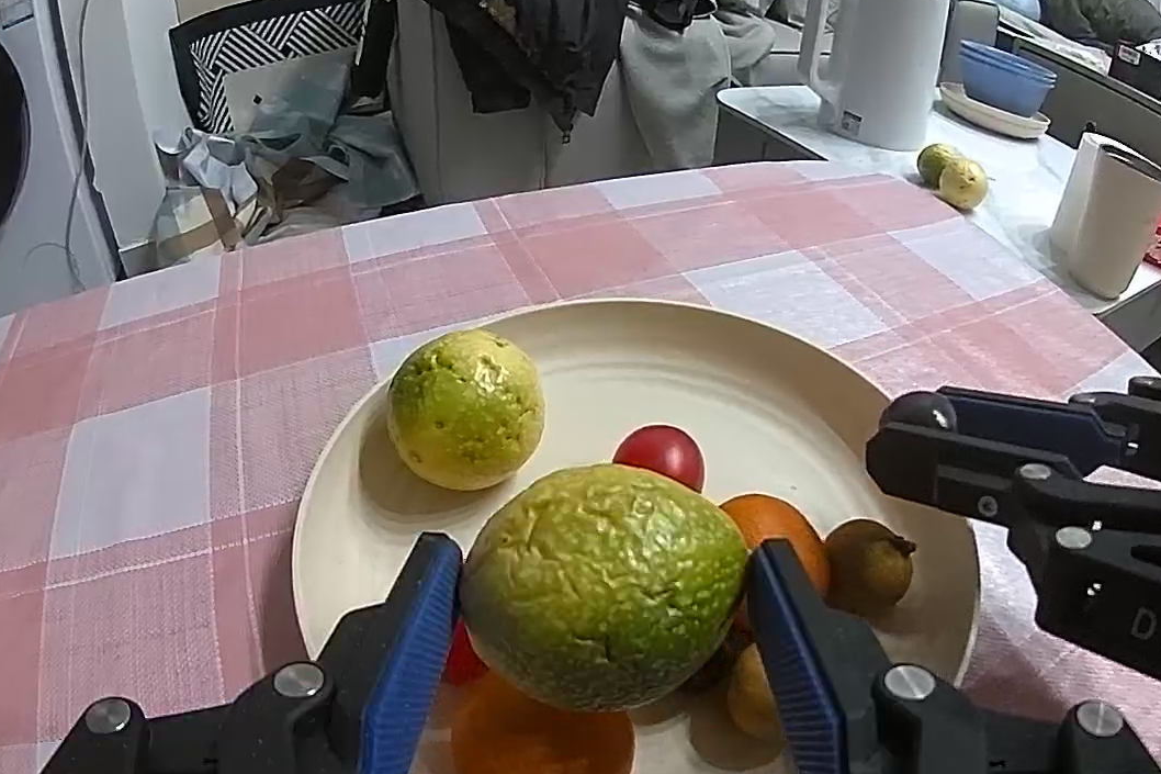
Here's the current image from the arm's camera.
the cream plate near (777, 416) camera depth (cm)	24
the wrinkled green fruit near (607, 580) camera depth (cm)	10
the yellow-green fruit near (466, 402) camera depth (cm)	19
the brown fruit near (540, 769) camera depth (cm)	12
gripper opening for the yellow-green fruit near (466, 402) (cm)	5
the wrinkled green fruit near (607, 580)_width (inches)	2
